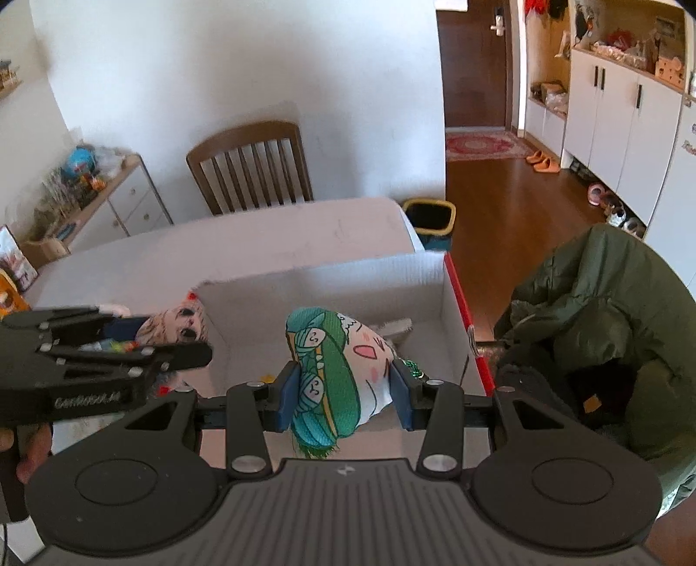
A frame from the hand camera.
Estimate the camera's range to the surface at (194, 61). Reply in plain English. The distance from the camera to the surface at (194, 61) is 89.5 centimeters.
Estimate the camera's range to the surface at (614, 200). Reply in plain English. The distance from the camera to the surface at (614, 200) is 147.0 centimeters.
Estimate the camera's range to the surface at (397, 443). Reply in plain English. The distance from the camera to the surface at (397, 443) is 29.2 centimeters.
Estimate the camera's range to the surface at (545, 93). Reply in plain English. The distance from the camera to the surface at (545, 93) is 183.1 centimeters.
